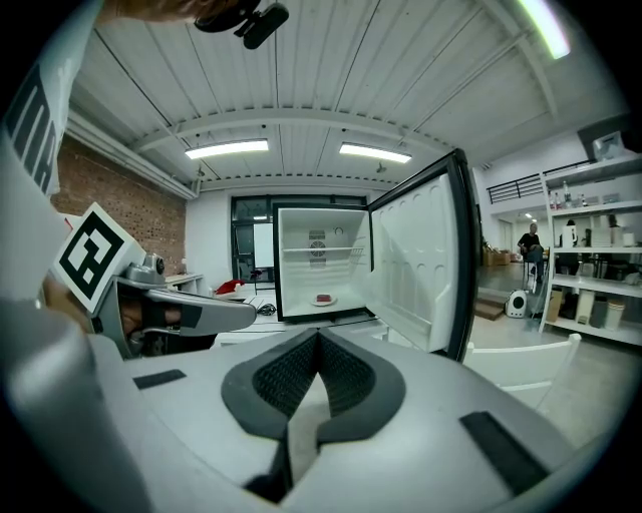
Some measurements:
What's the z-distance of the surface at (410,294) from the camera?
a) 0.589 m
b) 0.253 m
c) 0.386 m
c) 0.386 m
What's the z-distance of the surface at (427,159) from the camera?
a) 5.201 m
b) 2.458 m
b) 2.458 m
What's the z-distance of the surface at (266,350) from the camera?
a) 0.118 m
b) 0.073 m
b) 0.073 m
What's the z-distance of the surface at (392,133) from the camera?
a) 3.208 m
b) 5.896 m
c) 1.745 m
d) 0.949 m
c) 1.745 m
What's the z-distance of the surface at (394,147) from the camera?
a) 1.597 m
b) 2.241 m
b) 2.241 m
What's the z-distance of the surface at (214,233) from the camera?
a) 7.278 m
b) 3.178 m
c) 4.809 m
b) 3.178 m
